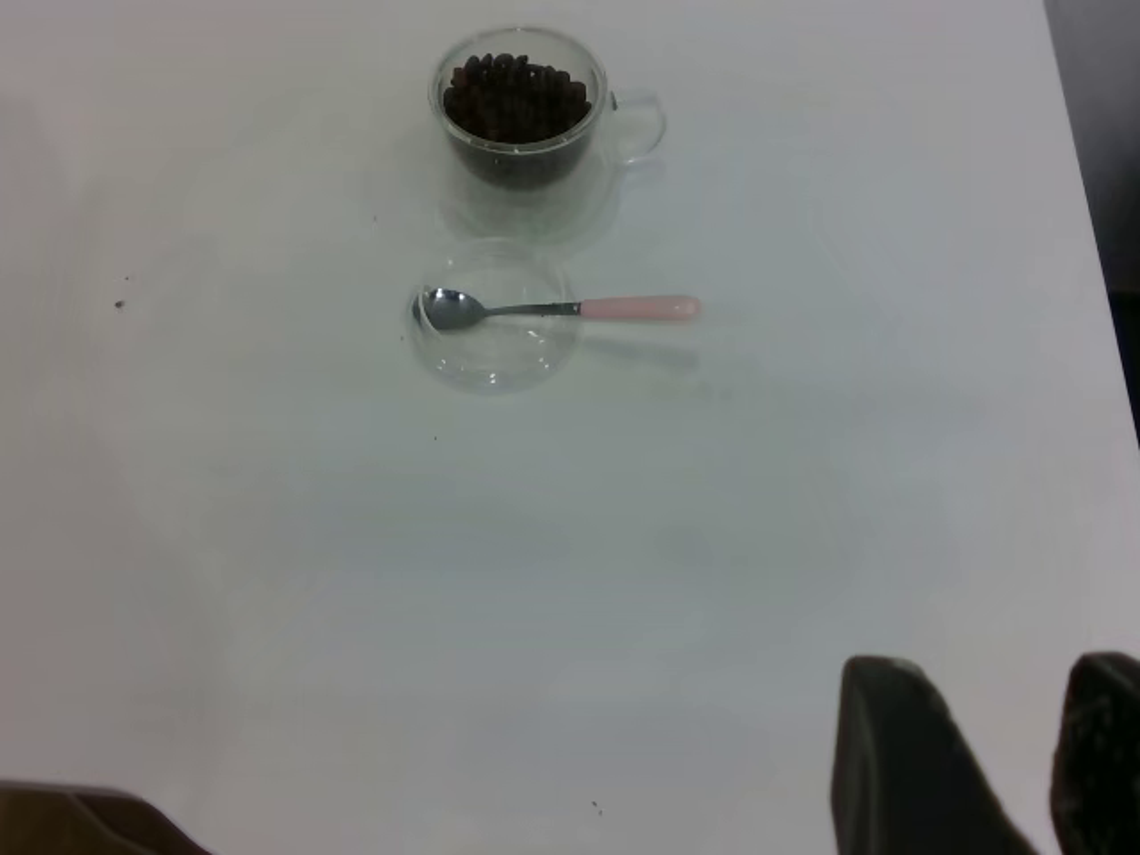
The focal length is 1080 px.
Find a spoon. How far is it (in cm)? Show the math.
Position in the image: (453, 310)
Opposite edges: (412, 309), (699, 309)
Apparent size = 699 - 412 = 287 px
Actual size ≈ 15.0 cm
Depth = focal length × actual size / apparent size = 1080 × 15.0 / 287 = 56.4 cm
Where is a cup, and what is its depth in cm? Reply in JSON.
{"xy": [504, 164], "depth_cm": 54.1}
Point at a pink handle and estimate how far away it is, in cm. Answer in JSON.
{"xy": [618, 307], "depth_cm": 55.2}
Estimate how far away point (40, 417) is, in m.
0.54
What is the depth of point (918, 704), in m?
0.11
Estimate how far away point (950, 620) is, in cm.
48.2
